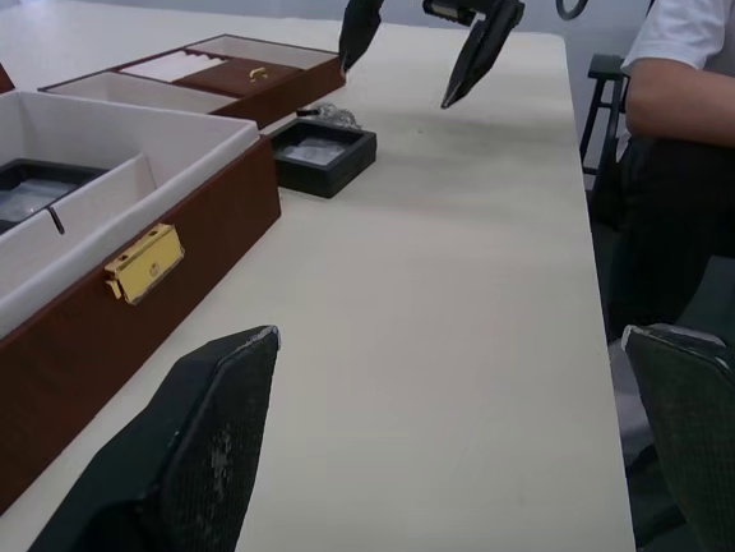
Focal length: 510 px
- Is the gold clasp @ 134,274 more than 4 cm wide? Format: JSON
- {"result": false}
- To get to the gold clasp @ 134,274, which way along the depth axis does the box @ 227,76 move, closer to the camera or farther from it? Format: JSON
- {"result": "closer"}
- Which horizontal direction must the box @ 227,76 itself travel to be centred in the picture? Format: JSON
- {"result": "right"}
